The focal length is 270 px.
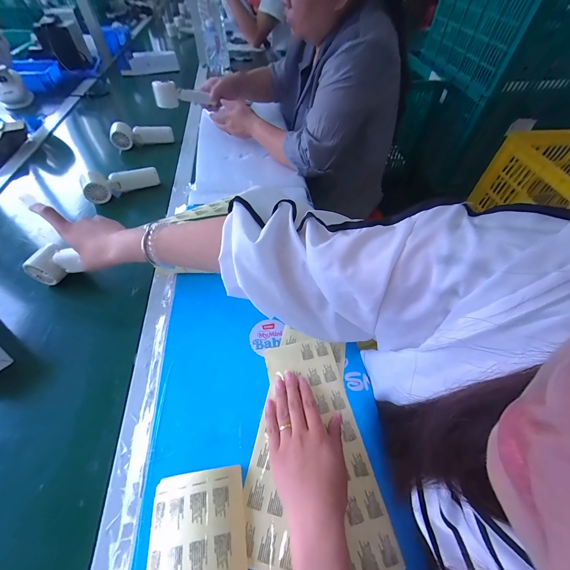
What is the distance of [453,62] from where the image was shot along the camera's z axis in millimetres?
1242

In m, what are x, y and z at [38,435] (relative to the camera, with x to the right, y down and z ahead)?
(-0.321, 0.197, 0.347)

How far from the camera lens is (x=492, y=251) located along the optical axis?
0.560ft

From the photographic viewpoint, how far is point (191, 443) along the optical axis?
326mm

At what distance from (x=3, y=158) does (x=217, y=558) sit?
105.6 centimetres

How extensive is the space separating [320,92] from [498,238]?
60.9 centimetres

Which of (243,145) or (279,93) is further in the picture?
(279,93)

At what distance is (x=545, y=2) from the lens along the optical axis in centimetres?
92.9

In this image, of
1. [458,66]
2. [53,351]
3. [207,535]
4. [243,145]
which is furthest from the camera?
[458,66]

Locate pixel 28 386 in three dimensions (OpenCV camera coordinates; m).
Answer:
(-0.379, 0.149, 0.393)

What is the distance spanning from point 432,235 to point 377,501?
0.296m

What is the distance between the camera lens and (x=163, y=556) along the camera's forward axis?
25.5 centimetres

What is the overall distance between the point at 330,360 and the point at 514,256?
0.897ft

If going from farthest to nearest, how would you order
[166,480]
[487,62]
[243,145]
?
1. [487,62]
2. [243,145]
3. [166,480]

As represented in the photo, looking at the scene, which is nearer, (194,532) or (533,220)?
(533,220)

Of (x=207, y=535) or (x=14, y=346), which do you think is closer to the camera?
(x=207, y=535)

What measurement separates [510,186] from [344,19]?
0.683 metres

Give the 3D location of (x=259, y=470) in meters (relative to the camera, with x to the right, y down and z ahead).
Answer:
(-0.030, 0.218, 0.313)

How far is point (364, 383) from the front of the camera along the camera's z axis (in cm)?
38.3

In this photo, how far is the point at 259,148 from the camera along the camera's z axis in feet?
2.530

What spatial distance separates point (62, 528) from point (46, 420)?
137 millimetres

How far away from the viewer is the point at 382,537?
0.278m

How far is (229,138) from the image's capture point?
771mm
